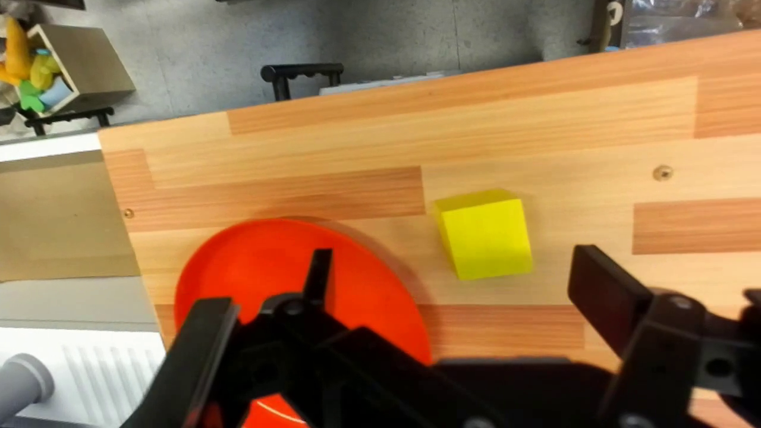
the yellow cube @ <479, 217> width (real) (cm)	4
